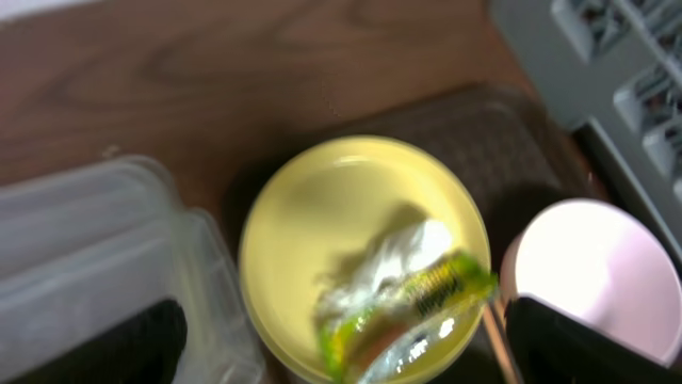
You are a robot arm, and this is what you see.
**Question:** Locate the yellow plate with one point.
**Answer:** 319,223

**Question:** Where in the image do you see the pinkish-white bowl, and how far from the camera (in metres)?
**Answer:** 586,266, 0.274 m

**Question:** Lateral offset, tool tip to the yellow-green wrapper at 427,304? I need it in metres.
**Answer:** 0.060 right

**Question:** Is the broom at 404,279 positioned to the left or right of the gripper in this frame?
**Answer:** can't see any broom

